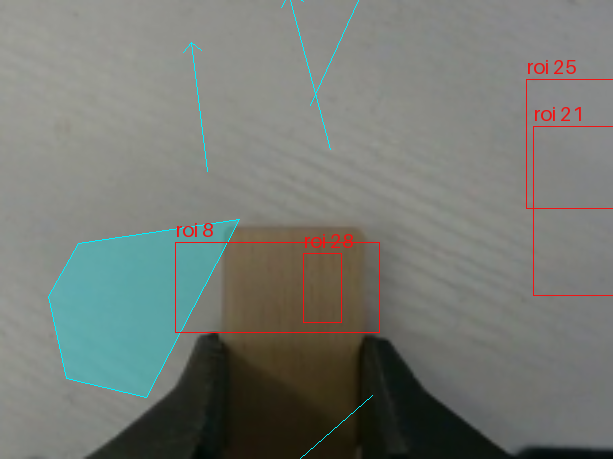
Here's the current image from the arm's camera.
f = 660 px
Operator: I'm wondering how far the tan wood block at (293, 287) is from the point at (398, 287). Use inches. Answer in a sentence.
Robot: From the point at (398, 287) to the tan wood block at (293, 287) it is 1.1 inches.
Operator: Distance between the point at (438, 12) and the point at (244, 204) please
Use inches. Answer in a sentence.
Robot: The real-world distance between the point at (438, 12) and the point at (244, 204) is approximately 2.5 inches.
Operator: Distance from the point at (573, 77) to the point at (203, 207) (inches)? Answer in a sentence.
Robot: A string stretched from the point at (203, 207) to the point at (573, 77) would measure 3.6 inches.
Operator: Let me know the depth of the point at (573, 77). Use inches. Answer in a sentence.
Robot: The picture puts the point at (573, 77) at a depth of 6.0 inches.
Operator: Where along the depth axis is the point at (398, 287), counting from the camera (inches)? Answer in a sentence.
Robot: The point at (398, 287) sits 6.0 inches from the camera.
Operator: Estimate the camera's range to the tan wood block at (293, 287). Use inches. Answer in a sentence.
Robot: The distance from the camera to the tan wood block at (293, 287) is 5.4 inches.
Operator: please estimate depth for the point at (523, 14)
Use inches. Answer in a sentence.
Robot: The estimated depth of the point at (523, 14) from the camera is 6.1 inches.
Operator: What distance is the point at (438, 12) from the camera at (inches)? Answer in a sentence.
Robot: The point at (438, 12) appears at a camera distance of 6.1 inches.
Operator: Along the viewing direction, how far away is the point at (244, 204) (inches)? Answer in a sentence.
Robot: The estimated depth of the point at (244, 204) from the camera is 6.0 inches.
